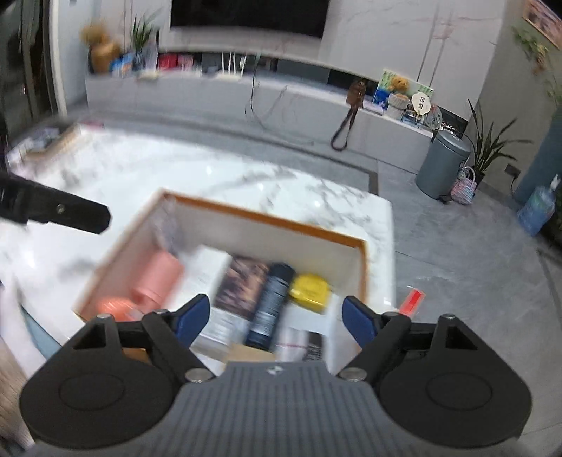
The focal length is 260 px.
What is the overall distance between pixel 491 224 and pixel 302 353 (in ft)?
6.006

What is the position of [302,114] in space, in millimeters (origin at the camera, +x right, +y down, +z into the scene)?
(165, -791, 1584)

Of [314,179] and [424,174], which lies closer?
[314,179]

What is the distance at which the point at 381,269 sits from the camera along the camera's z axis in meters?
0.447

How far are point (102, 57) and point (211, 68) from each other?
1135mm

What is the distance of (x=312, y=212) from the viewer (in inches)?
20.80

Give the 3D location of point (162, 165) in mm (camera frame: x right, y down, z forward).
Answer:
(-277, -170, 579)

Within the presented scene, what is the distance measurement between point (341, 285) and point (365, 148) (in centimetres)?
146.9

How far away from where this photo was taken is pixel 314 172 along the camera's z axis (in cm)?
140.6

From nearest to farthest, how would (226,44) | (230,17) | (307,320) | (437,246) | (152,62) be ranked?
(307,320)
(437,246)
(230,17)
(226,44)
(152,62)

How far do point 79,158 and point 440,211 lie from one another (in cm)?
173.5

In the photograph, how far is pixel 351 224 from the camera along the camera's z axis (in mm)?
522

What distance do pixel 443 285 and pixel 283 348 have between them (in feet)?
3.149

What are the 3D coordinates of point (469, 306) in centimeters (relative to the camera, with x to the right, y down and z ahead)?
(83.9, 30.6, 89.5)

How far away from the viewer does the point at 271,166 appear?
2.066ft

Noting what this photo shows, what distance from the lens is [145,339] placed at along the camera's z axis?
0.265ft

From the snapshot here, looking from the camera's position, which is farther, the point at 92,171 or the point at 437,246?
the point at 437,246

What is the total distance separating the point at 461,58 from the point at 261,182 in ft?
5.733

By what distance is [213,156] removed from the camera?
62.8 cm

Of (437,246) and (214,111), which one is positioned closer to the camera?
(437,246)

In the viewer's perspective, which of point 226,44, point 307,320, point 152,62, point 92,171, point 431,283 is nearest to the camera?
point 307,320

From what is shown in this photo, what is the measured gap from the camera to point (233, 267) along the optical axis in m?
0.377

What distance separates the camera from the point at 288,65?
1.607 m
